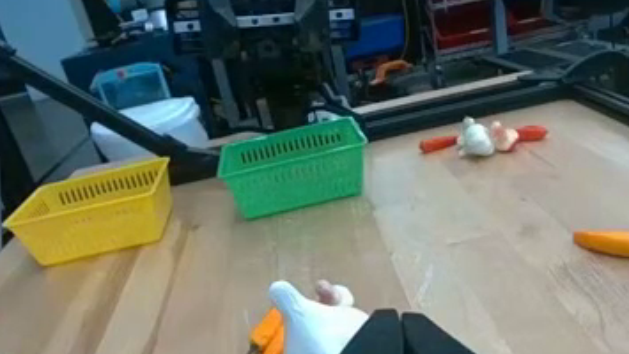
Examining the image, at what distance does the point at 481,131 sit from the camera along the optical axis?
0.621 metres

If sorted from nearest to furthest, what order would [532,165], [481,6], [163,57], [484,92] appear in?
[532,165] → [484,92] → [163,57] → [481,6]

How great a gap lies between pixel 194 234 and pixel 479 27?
3.479 meters

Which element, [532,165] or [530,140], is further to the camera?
[530,140]

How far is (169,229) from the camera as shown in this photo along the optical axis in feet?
2.050

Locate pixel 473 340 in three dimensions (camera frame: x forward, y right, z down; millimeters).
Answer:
(344, 99, 102)

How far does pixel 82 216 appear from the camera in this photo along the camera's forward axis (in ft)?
1.886

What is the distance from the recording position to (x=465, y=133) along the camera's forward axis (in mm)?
633

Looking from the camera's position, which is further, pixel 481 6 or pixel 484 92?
pixel 481 6

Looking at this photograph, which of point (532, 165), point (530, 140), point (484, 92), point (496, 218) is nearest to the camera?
point (496, 218)

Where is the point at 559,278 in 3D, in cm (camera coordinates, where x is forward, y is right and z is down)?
(38.4, 17.0, 7.1)

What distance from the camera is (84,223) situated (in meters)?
0.579

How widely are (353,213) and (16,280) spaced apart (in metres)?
0.342

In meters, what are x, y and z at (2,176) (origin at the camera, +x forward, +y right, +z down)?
(0.733, -0.383, 0.001)

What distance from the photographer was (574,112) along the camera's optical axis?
69.6cm

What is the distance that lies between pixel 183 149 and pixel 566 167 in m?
0.460

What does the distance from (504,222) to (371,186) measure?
6.67 inches

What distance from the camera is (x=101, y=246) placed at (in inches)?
23.30

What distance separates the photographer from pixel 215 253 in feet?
1.784

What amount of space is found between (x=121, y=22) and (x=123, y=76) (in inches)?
13.18

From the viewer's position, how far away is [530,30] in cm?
354.5

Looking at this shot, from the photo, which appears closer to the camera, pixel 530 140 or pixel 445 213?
pixel 445 213

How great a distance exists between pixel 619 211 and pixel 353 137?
27.8cm
